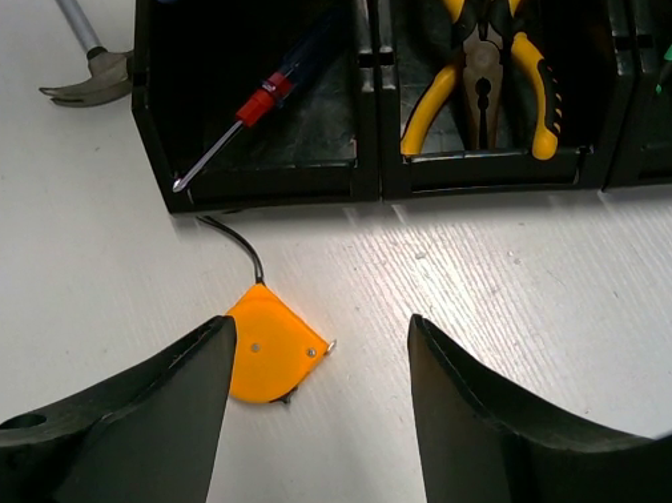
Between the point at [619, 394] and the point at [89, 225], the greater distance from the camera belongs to the point at [89, 225].
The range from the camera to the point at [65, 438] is 0.065 meters.
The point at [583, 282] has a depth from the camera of 0.297 meters.
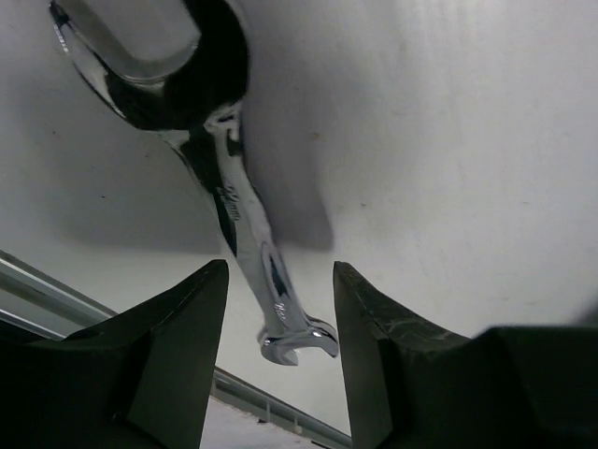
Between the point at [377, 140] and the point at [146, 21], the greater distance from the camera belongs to the point at [377, 140].
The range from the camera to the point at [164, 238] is 0.147 meters.
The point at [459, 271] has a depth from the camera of 0.174 meters.
